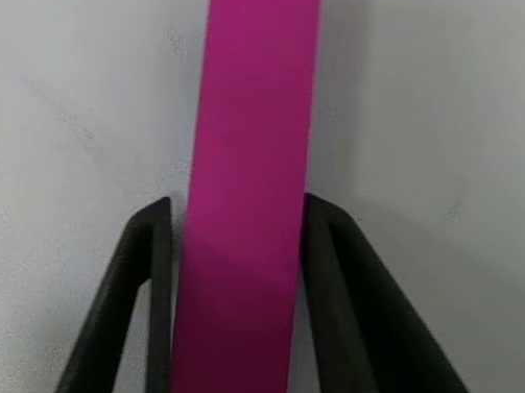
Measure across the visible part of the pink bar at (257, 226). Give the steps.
Physical span ≈ 1.8 cm
Opposite edges: (186, 221), (299, 230)
Span in pixels = √((299 − 186)² + (230 − 221)²) = 113 px
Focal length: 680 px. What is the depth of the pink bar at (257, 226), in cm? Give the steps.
Depth = focal length × physical span / span in pixels = 680 × 1.8 / 113 = 10.8 cm
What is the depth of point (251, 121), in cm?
11.2
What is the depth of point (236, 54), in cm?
11.3
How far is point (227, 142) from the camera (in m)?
0.11
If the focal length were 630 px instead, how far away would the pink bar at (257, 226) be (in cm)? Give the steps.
Depth = focal length × physical span / span in pixels = 630 × 1.8 / 113 = 10.0 cm
